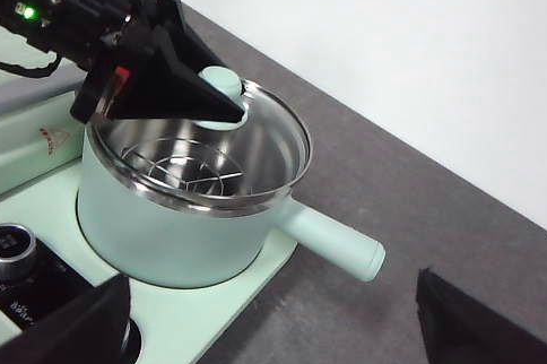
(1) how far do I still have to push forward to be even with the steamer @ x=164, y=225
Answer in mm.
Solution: 183mm
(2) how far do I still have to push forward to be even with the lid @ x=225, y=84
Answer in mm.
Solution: 237mm
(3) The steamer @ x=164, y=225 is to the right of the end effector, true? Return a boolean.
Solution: False
